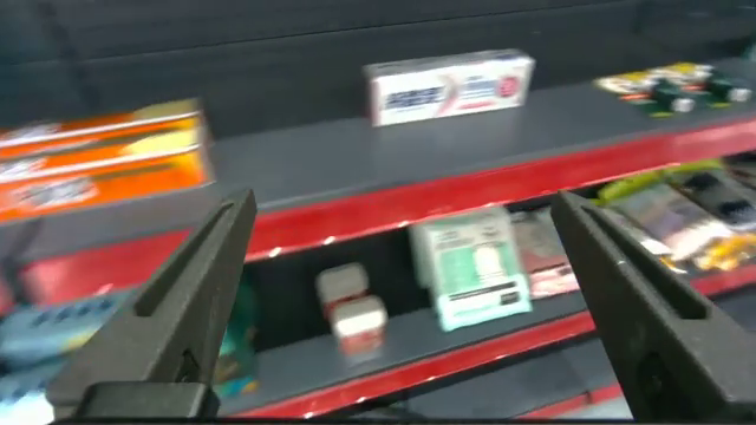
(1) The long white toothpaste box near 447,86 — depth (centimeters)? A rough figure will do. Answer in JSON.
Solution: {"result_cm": 44}
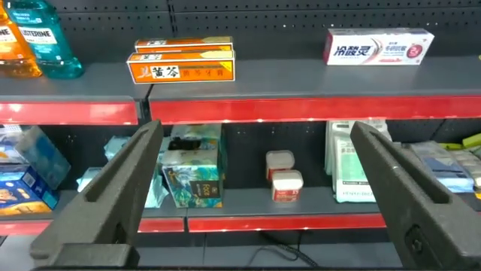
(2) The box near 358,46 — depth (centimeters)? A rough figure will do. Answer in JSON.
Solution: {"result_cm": 47}
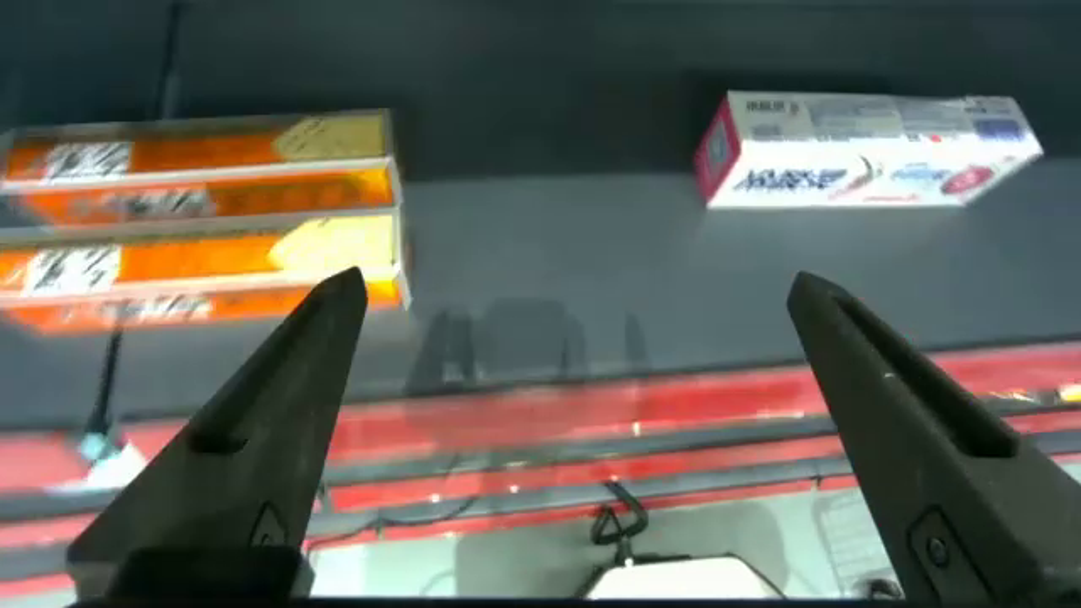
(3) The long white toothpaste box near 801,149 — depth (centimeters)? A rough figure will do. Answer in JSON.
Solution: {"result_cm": 31}
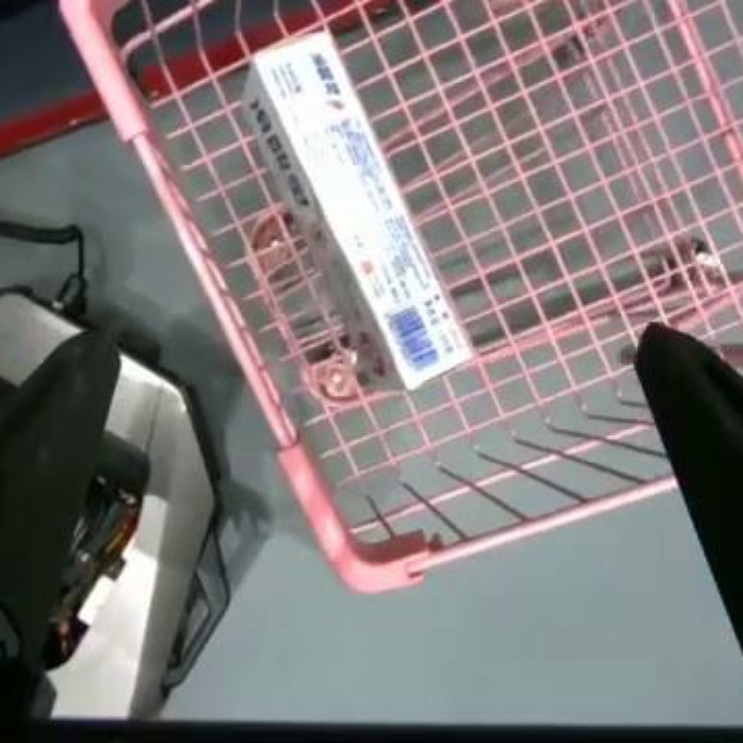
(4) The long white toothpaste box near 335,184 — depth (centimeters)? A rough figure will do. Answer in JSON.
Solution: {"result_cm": 37}
